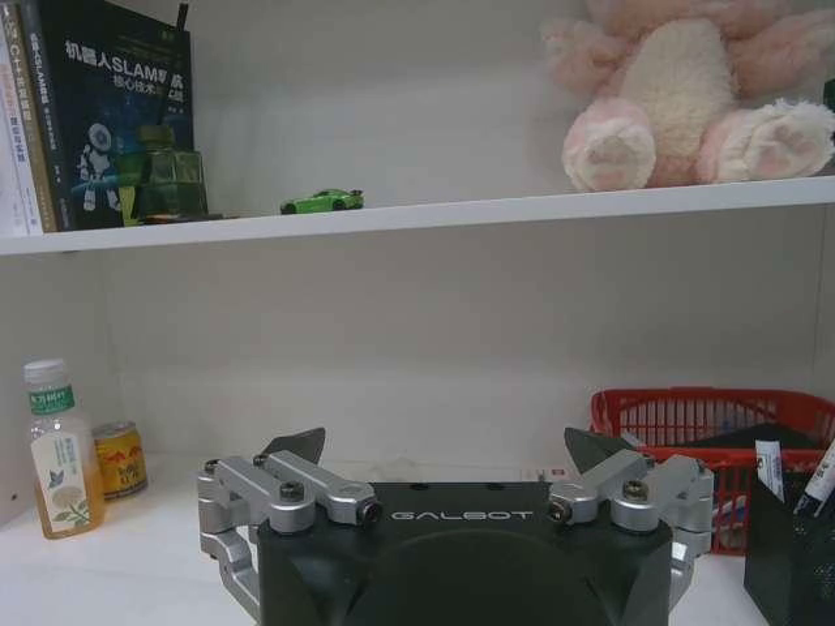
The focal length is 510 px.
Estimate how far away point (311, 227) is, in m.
0.44
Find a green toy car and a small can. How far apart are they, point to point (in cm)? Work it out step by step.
Green toy car: at (322, 201), depth ≈ 49.0 cm
Small can: at (119, 457), depth ≈ 65.8 cm
Gap in the image plane ≈ 41.5 cm
Depth gap = 65.8 − 49.0 = 16.8 cm
Total distance = √(gap in the image plane² + depth gap²) = √(41.5² + 16.8²) = 44.8 cm
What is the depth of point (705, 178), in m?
0.43
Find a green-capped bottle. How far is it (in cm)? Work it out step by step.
Location: (59, 450)
Edge pixels: (52, 360), (74, 533)
Size in the image = √((74 − 52)² + (533 − 360)²) = 174 px
True size ≈ 20.5 cm
Distance = focal length × true size / size in the image = 510 × 20.5 / 174 = 60.1 cm
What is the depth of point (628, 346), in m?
0.63
